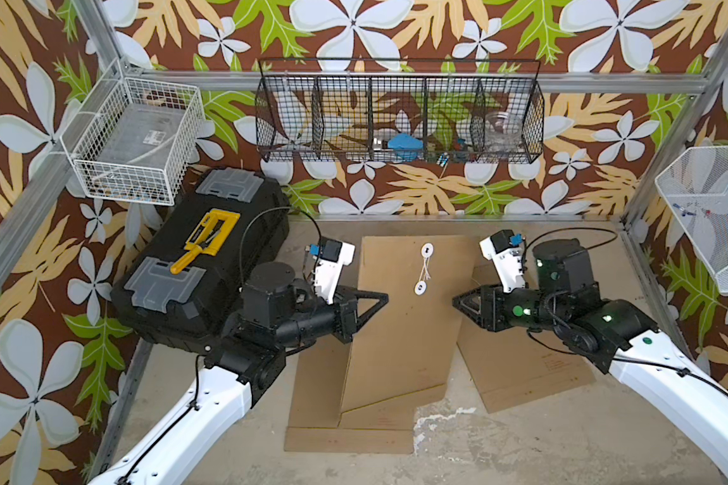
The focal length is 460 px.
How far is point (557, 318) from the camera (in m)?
0.575
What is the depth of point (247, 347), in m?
0.590
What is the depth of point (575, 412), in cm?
91.6
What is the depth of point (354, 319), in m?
0.688
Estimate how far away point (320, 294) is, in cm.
69.0
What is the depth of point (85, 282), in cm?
84.6
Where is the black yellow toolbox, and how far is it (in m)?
(172, 294), 0.857 m
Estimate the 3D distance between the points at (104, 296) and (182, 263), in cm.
17.1
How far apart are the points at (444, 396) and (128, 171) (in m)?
0.698
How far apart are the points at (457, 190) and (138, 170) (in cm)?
73.6
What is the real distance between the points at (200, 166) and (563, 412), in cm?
98.7
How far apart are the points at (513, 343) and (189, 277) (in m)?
0.681
